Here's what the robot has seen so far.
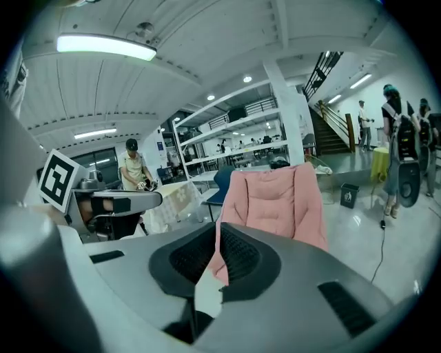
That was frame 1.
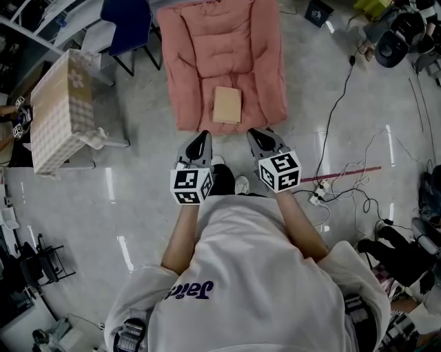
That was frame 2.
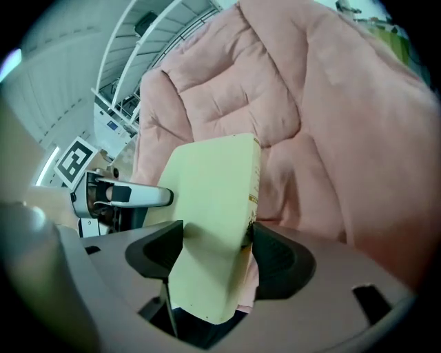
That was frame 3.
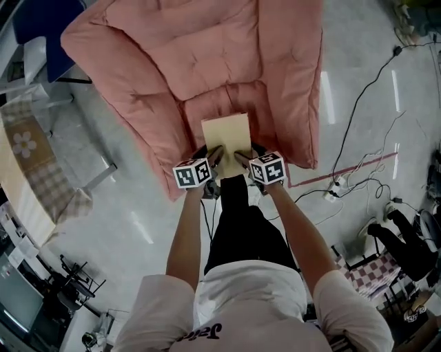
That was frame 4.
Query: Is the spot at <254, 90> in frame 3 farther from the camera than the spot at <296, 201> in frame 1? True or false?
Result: false
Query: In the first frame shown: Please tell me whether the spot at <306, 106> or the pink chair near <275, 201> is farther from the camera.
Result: the spot at <306, 106>
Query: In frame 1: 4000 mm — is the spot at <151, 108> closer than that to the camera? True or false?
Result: true
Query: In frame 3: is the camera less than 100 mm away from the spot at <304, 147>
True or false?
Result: false
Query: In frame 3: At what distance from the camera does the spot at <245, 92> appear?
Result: approximately 255 mm
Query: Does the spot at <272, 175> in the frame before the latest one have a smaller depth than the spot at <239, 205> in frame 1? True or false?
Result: true
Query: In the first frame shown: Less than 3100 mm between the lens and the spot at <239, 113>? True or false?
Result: true
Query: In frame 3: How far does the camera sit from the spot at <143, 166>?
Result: approximately 275 mm
